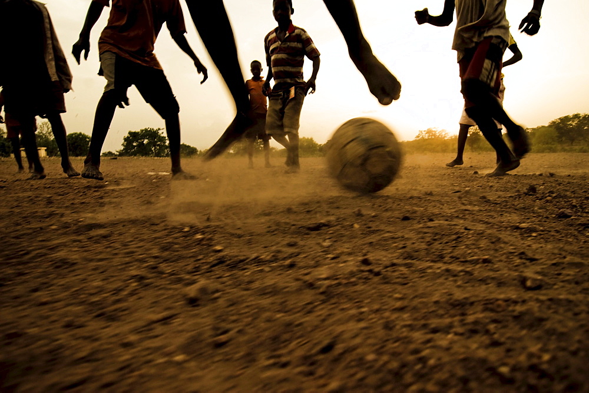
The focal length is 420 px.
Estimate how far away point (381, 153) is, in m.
1.275
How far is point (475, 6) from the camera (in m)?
1.883
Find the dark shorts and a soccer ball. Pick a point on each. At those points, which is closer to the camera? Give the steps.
Dark shorts: pixel (141, 80), depth ≈ 195.2 cm
Soccer ball: pixel (363, 155), depth ≈ 125.7 cm
Comparison: 125.7 < 195.2
Answer: soccer ball
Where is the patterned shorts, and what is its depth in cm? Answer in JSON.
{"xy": [484, 63], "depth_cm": 179.1}
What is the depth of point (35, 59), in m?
2.113
